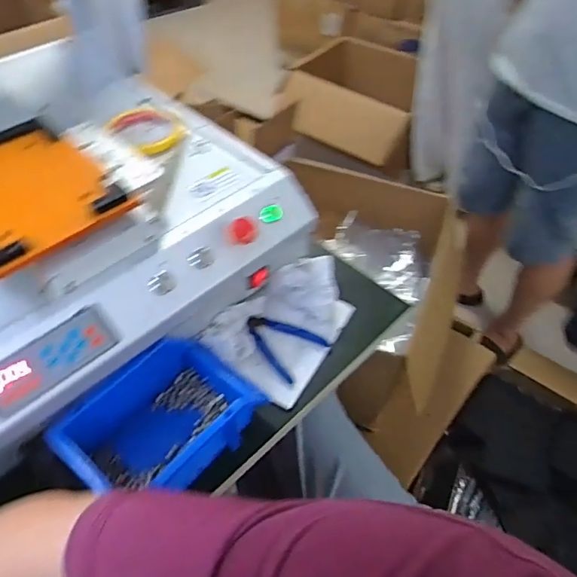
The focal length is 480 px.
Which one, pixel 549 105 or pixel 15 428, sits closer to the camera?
pixel 15 428

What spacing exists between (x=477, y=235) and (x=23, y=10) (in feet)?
6.686

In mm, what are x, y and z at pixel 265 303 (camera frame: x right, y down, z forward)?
(-29, 20, 603)

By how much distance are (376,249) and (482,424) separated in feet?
1.509

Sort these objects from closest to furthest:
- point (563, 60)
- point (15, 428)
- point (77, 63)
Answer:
point (15, 428), point (77, 63), point (563, 60)

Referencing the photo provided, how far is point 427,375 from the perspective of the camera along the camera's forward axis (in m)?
0.953

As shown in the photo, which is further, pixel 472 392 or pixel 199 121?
pixel 472 392

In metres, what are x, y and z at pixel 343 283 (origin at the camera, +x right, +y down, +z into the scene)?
(0.074, -0.007, 0.646)

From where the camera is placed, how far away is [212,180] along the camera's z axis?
56.6 centimetres

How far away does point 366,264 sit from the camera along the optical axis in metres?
1.073

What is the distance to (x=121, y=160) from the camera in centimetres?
51.9

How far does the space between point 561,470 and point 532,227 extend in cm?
53.7

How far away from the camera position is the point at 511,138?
1.022 metres

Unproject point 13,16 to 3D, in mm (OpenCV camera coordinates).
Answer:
(-1151, -1139, 1995)

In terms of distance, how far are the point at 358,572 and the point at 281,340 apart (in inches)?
15.76

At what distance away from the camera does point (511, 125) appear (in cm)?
100.8

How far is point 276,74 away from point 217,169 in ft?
7.394

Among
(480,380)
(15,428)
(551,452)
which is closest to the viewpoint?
(15,428)

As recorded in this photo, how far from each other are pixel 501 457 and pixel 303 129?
1.747 m

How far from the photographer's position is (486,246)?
1467 millimetres

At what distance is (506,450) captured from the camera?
41.09 inches

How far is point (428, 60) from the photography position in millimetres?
1781

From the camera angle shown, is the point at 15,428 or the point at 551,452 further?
the point at 551,452
